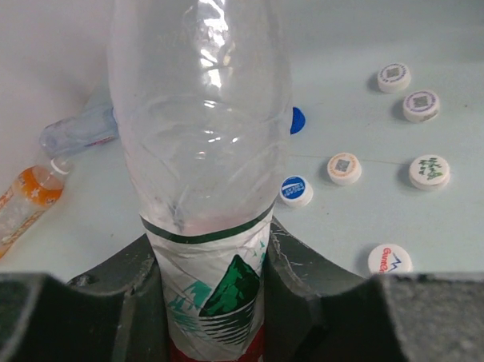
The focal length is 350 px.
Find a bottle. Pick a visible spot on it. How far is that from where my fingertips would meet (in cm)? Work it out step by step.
Where the fingertips would meet: at (219, 211), depth ~ 14.9 cm
Bottle: at (31, 196), depth ~ 50.8 cm
Ahead = object depth - fingertip depth = 50.8 - 14.9 = 35.9 cm
Right of the fingertips ~ -28.6 cm
Down from the fingertips ~ 2.0 cm
Straight-line distance = sqrt(ahead**2 + right**2 + down**2) = sqrt(35.9**2 + (-28.6)**2 + 2.0**2) = 45.9 cm
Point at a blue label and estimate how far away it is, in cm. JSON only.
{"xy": [294, 184], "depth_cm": 33.4}
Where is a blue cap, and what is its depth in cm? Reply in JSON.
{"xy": [297, 118], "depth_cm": 38.3}
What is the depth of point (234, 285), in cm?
9.0
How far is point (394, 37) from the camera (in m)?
0.376
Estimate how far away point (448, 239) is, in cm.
26.2
